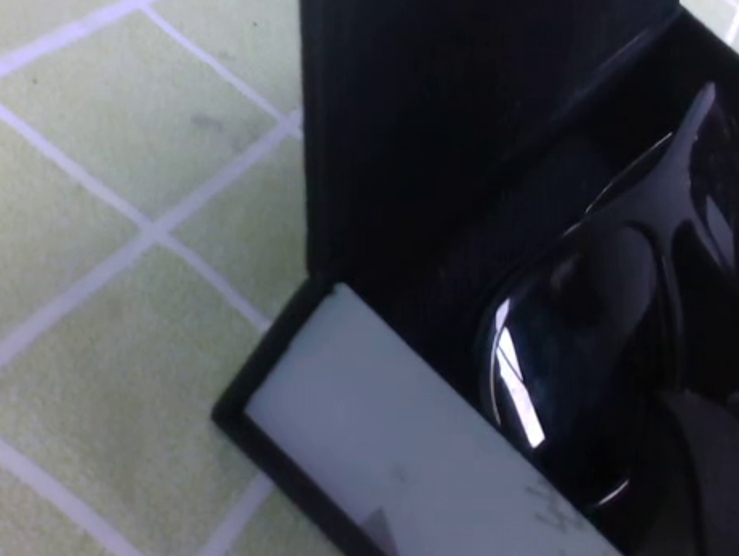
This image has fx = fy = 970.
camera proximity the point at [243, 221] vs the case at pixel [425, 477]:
The case at pixel [425, 477]
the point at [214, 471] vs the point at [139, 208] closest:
The point at [214, 471]
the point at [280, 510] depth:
14.3 centimetres
